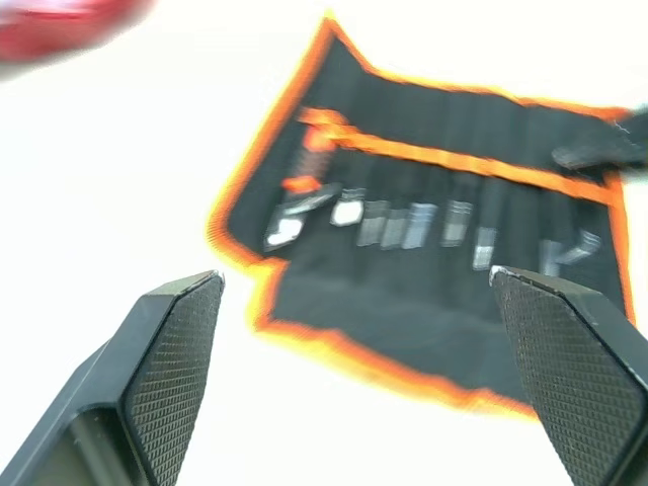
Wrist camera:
Determine the distance from the spot at (81, 58) to the spot at (459, 278). (Unit: centimetres) 32.6
How much distance lies between the spot at (263, 395) and the spot at (273, 117), point to point in centimetres? 17.0
Between the spot at (243, 441) and the spot at (273, 117), what's closest to the camera? spot at (243, 441)
Range to the spot at (81, 58) in centimetres? 31.1
